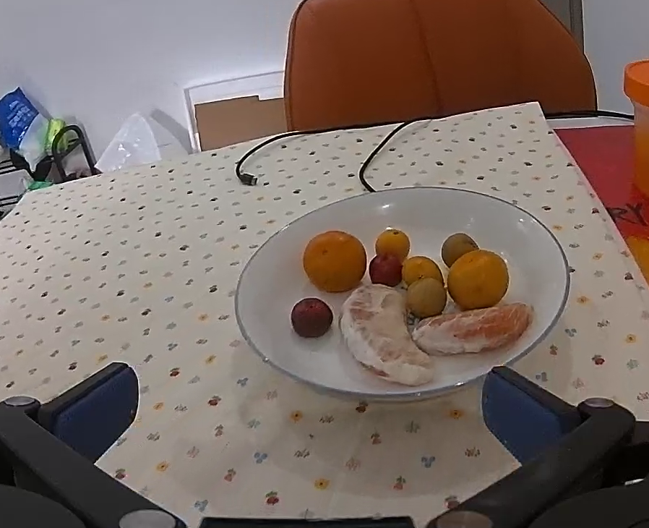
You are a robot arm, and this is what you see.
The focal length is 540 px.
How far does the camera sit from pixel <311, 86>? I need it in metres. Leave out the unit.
0.675
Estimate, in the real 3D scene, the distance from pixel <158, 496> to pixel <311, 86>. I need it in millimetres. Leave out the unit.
550
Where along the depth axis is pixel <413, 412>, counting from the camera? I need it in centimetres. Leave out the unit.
28.7
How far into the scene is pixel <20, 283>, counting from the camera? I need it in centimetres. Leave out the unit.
48.0
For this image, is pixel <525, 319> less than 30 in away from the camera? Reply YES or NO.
YES
